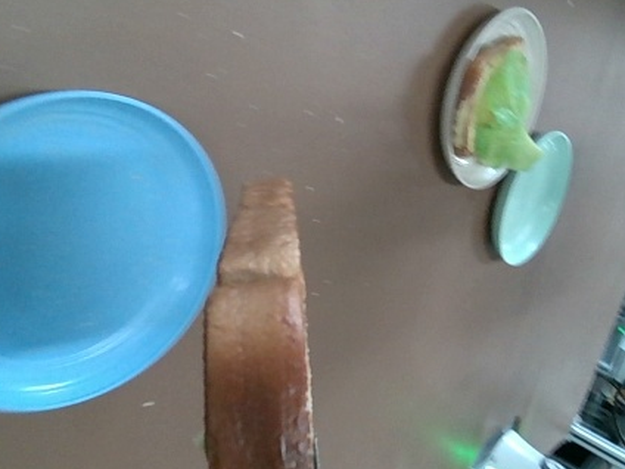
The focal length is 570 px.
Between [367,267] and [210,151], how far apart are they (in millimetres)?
255

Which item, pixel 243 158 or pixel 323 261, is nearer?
pixel 243 158

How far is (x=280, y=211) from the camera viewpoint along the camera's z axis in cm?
16.0

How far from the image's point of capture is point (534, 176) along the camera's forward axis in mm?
829

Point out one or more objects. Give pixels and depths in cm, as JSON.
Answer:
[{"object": "beige plate", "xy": [528, 40], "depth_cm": 65.2}, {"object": "slice", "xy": [260, 357], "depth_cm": 10.3}]

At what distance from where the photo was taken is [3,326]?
33.3 centimetres

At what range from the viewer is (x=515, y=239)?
0.846 metres

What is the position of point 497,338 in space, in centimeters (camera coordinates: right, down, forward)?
(31.6, 17.8, 97.1)

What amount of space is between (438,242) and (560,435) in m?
1.299

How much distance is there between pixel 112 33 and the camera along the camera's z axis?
0.329 metres

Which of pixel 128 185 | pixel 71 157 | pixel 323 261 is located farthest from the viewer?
pixel 323 261

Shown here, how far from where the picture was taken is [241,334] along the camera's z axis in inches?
4.12

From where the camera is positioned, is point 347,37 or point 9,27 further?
point 347,37

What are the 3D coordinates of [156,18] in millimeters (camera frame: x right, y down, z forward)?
(-94, -130, 345)

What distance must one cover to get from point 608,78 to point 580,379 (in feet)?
3.235

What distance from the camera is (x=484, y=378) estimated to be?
3.272 ft

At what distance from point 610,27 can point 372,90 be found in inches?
22.12

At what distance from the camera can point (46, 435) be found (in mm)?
388
